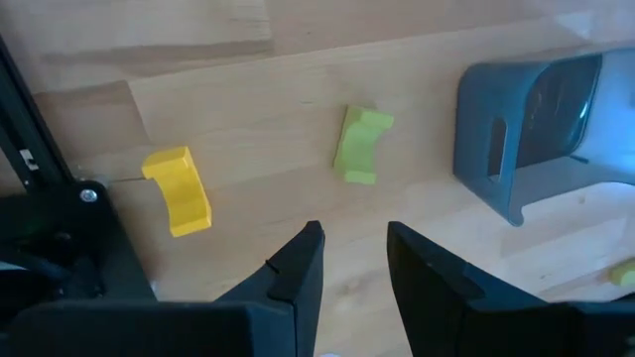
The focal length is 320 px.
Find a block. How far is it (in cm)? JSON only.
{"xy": [367, 123], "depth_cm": 27.4}
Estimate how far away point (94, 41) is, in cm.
20.4
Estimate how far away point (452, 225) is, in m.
0.381
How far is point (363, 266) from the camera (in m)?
0.355
